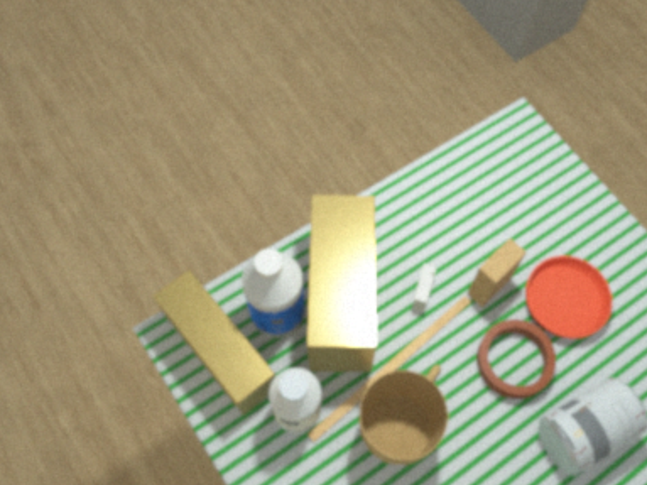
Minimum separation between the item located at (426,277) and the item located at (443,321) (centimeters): 2.0
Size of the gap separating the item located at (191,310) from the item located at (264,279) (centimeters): 2.5
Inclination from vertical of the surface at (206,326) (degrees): 90
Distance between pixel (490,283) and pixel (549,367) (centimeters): 13.2
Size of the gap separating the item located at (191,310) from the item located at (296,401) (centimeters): 0.7
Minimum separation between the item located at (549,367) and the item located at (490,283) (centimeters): 3.2
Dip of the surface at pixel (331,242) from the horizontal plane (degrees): 0
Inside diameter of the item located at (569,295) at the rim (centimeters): 10.9
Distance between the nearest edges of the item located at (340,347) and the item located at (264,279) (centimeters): 0.8
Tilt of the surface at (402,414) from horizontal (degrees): 0
